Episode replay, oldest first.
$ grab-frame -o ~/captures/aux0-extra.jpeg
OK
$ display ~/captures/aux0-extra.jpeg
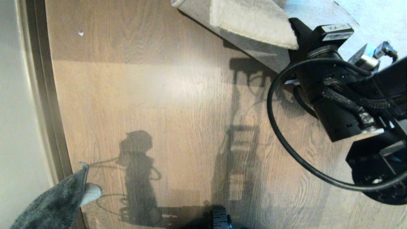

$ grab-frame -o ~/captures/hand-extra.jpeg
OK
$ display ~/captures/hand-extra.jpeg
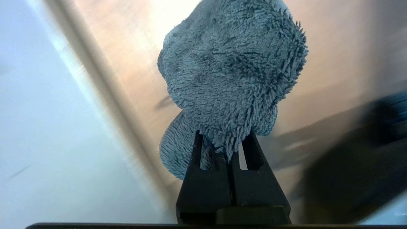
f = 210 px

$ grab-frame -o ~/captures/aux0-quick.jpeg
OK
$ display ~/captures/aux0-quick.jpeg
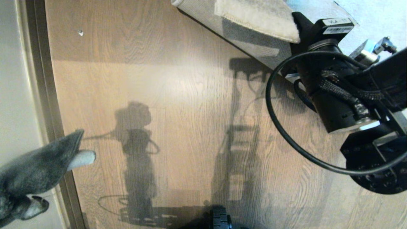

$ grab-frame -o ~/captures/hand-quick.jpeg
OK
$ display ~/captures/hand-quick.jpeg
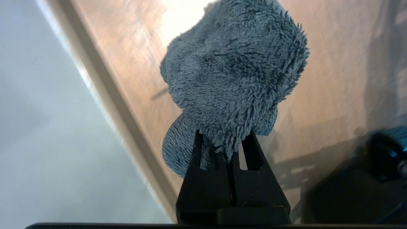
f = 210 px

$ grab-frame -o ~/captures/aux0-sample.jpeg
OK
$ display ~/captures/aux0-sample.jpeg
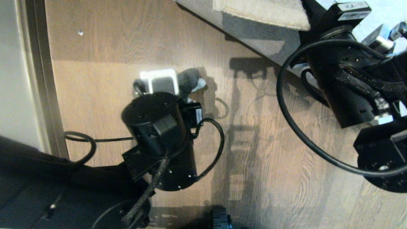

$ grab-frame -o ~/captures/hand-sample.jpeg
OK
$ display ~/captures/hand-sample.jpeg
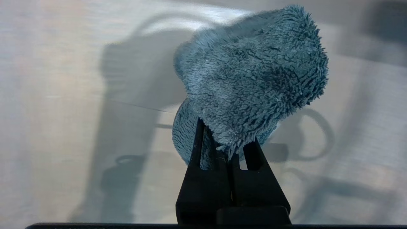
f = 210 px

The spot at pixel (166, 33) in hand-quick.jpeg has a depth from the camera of 0.442 meters.
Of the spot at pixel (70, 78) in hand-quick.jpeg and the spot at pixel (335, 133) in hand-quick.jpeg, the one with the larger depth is the spot at pixel (335, 133) in hand-quick.jpeg.
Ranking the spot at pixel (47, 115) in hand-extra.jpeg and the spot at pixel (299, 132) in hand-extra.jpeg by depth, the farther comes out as the spot at pixel (299, 132) in hand-extra.jpeg.
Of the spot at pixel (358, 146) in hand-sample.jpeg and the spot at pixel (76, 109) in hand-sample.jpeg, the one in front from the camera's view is the spot at pixel (358, 146) in hand-sample.jpeg.
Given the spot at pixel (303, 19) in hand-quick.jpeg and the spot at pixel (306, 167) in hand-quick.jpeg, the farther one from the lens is the spot at pixel (306, 167) in hand-quick.jpeg.
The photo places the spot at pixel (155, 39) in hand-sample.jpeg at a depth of 0.271 meters.
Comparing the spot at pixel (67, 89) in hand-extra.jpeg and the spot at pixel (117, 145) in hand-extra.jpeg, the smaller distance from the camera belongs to the spot at pixel (67, 89) in hand-extra.jpeg.
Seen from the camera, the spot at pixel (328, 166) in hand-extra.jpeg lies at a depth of 0.510 meters.
